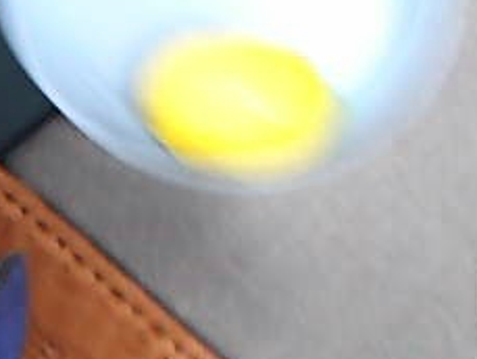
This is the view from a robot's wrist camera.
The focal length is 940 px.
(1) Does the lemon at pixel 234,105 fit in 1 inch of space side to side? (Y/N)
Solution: N.
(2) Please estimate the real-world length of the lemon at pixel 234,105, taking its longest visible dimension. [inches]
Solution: About 2.9 inches.
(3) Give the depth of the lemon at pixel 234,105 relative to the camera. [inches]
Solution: About 12.8 inches.
